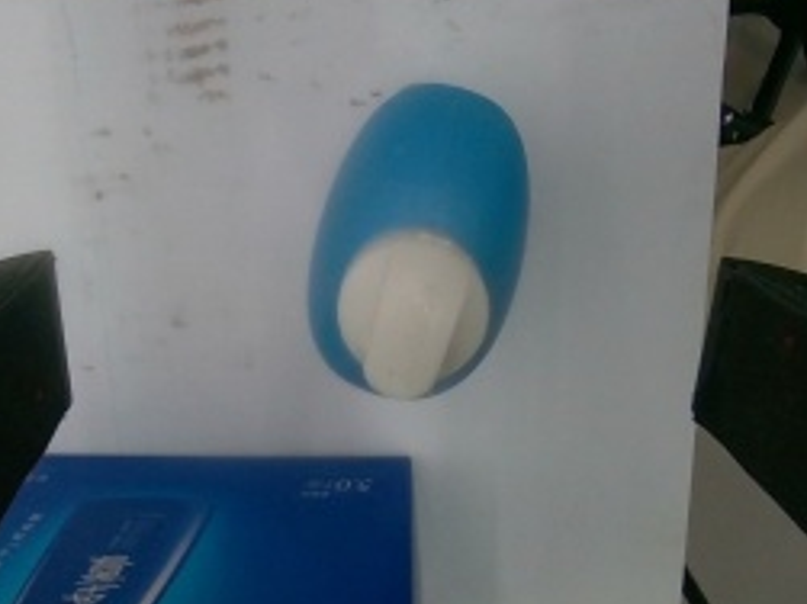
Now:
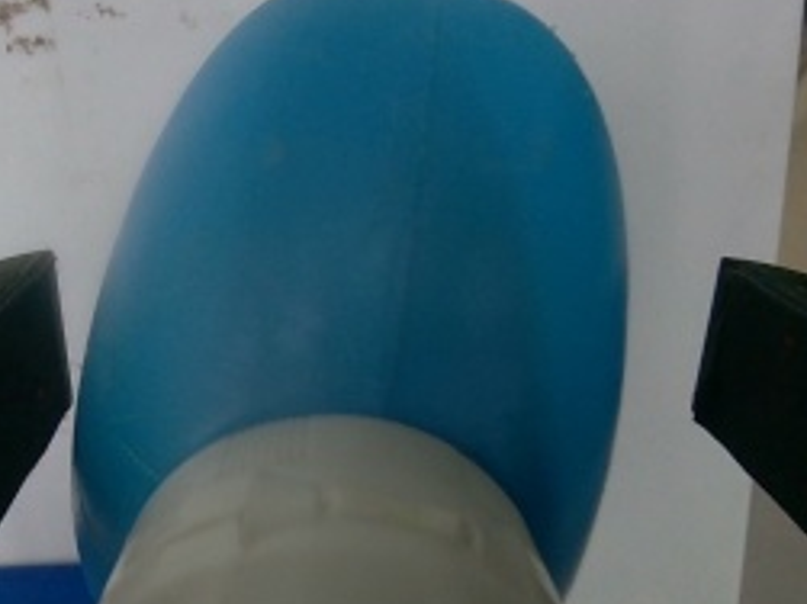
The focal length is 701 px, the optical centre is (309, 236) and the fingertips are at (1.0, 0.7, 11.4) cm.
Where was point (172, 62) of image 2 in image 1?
[303, 112]
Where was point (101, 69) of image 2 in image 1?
[257, 114]
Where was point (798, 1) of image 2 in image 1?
[717, 89]
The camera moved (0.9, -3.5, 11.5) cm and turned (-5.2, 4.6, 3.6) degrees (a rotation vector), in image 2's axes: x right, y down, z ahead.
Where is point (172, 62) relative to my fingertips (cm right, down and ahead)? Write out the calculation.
In image 1: (303, 112)
Lens distortion: small
Corrected for the turn = (303, 112) rotated by (5.2, -4.6, -3.6) degrees = (236, 47)
Disparity in x = 236 - 172 = 64 px
Pixels from centre = 236 - 309 = -73 px
Depth = (focal length * move right - pixels from centre * move ahead) / disparity = (701 * 0.9 - (-73) * 11.5) / 64 = (630.9 - (-839.5)) / 64 = 1470.4 / 64 = 23.0 cm
Right of the camera = (x - centre x) * depth / focal length = (172 - 309) * 23.0 / 701 = -4.5 cm
Down from the camera = (y - centre y) * depth / focal length = (62 - 236) * 23.0 / 701 = -5.7 cm
From the fingertips = (right, down, depth) - fingertips = (-4.5, -5.7, 23.0) - (1.0, 0.7, 11.4) = (-5.5, -6.4, 11.6) cm
Between the fingers? no
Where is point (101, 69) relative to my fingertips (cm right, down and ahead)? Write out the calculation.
In image 1: (257, 114)
Lens distortion: small
Corrected for the turn = (257, 114) rotated by (5.2, -4.6, -3.6) degrees = (188, 51)
Disparity in x = 188 - 101 = 87 px
Pixels from centre = 188 - 309 = -121 px
Depth = (focal length * move right - pixels from centre * move ahead) / disparity = (701 * 0.9 - (-121) * 11.5) / 87 = (630.9 - (-1391.5)) / 87 = 2022.4 / 87 = 23.2 cm
Right of the camera = (x - centre x) * depth / focal length = (101 - 309) * 23.2 / 701 = -6.9 cm
Down from the camera = (y - centre y) * depth / focal length = (69 - 236) * 23.2 / 701 = -5.5 cm
From the fingertips = (right, down, depth) - fingertips = (-6.9, -5.5, 23.2) - (1.0, 0.7, 11.4) = (-7.9, -6.2, 11.8) cm
Between the fingers? no
